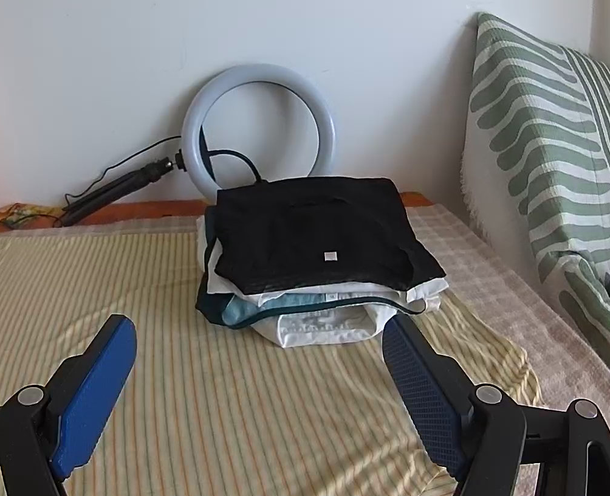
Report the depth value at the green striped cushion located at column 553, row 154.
Around 55.7 centimeters.
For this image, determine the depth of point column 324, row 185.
That's 47.9 centimeters.
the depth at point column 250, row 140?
Estimated at 59.3 centimeters.
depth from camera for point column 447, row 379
Roughly 8.4 centimeters.
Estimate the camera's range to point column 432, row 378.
Estimated at 8.5 centimeters.
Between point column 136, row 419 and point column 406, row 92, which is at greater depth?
Probably point column 406, row 92.
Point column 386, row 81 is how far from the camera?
Close to 62.4 centimeters.
